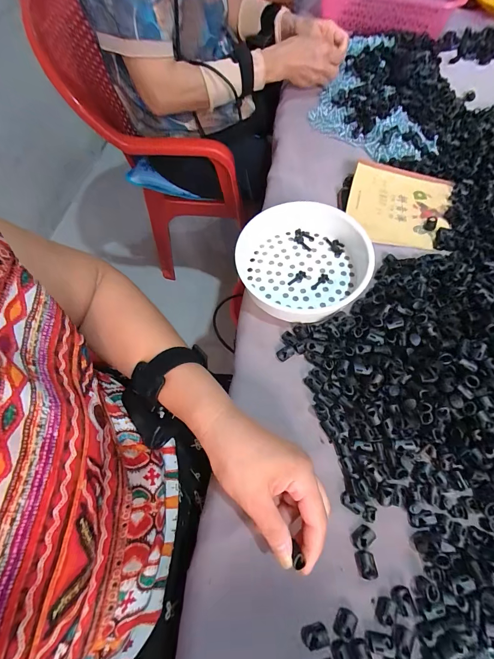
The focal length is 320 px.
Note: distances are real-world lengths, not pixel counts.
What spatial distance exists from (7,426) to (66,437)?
3.5cm

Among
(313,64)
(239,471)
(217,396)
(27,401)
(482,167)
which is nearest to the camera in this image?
(27,401)

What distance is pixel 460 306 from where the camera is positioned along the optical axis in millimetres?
349

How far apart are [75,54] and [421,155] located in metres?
0.695

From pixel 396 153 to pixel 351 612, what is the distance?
0.606 metres

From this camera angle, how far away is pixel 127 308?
0.317m

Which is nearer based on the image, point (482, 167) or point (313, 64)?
point (482, 167)

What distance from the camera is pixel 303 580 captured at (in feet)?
0.945

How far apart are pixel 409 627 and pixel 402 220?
18.28 inches

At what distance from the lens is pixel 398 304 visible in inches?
14.23

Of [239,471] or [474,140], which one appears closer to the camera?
[239,471]

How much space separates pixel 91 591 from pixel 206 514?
107 mm

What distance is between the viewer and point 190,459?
0.419 m

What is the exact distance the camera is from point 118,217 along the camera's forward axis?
1261 millimetres

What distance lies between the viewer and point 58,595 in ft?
0.646

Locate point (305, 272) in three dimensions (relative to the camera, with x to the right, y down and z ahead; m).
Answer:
(0.077, -0.076, 0.422)

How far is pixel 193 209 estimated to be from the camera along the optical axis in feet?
2.645

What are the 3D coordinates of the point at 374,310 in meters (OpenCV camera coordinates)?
(0.149, -0.023, 0.371)

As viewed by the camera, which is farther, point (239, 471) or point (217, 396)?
point (217, 396)

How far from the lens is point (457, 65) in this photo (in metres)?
0.635

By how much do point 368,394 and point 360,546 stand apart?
0.139 m

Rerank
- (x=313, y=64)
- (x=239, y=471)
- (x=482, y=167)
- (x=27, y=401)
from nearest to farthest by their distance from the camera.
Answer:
(x=27, y=401) < (x=239, y=471) < (x=482, y=167) < (x=313, y=64)

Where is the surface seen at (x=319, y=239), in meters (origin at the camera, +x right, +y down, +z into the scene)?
(0.102, -0.126, 0.445)
